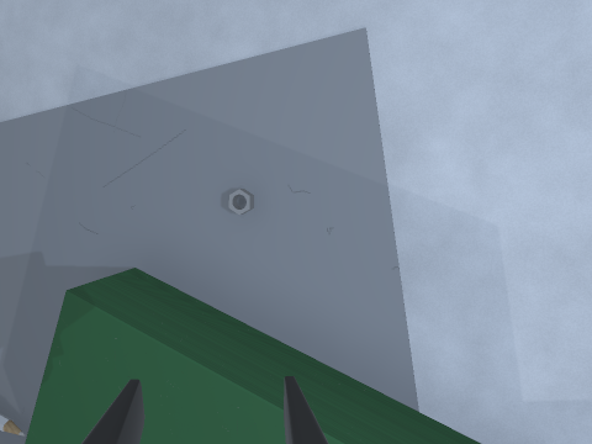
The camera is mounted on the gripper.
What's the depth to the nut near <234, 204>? 0.290m.
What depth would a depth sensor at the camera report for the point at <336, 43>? 0.267m.
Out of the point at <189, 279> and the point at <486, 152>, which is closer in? The point at <486, 152>.
